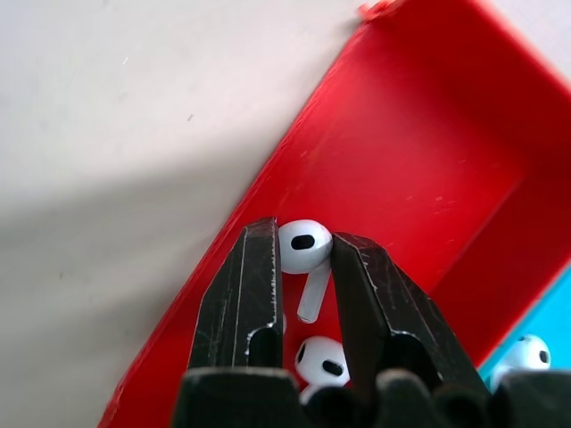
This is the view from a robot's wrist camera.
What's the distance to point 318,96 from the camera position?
It's about 10.2 cm away.
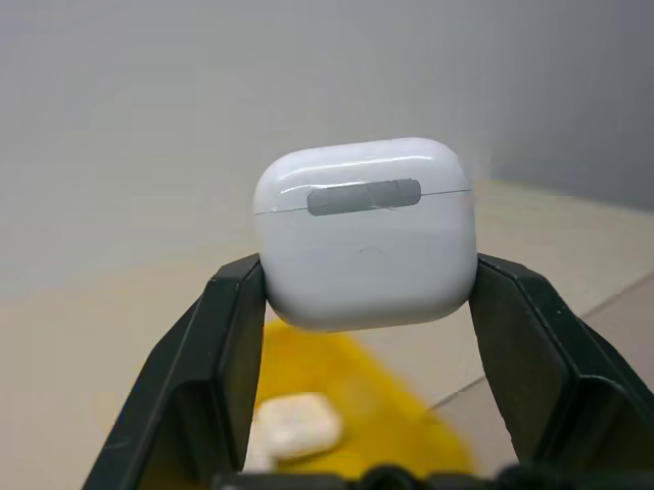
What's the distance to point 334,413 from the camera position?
It's about 27.7 cm away.
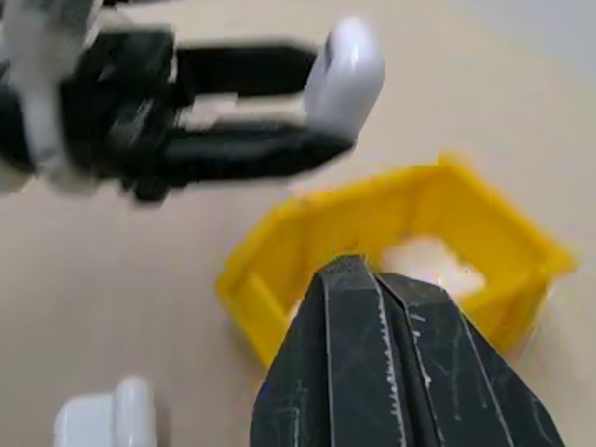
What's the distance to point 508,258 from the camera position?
It's about 40.6 cm away.
